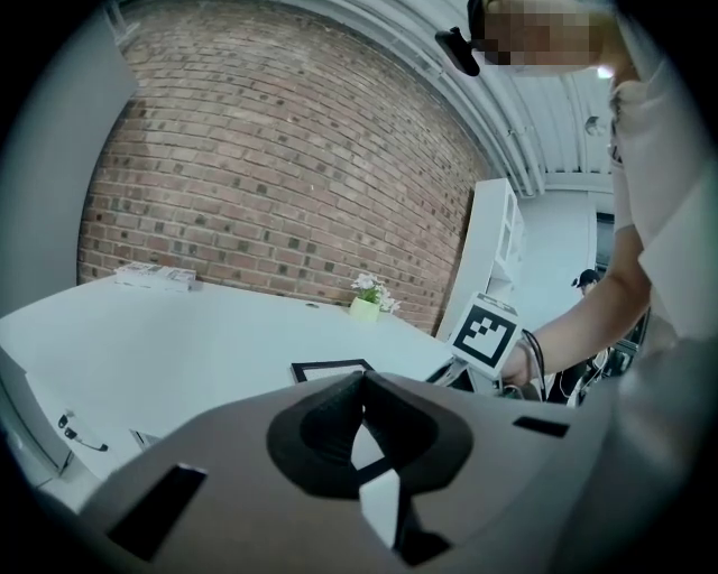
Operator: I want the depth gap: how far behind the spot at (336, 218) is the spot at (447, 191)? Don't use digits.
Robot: Three hundred four millimetres.
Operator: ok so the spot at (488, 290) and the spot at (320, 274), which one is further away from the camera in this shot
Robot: The spot at (488, 290).
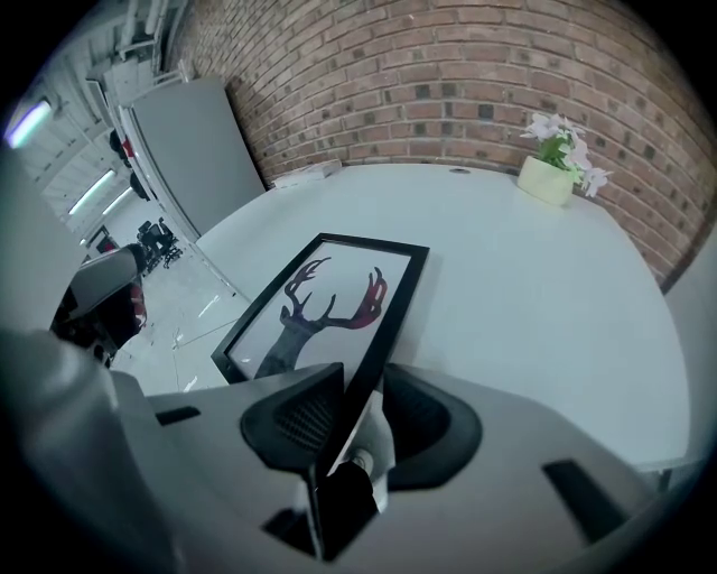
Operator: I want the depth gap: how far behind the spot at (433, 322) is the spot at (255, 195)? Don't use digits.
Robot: Seven hundred fifty-four millimetres.
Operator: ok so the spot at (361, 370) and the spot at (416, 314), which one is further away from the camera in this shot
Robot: The spot at (416, 314).
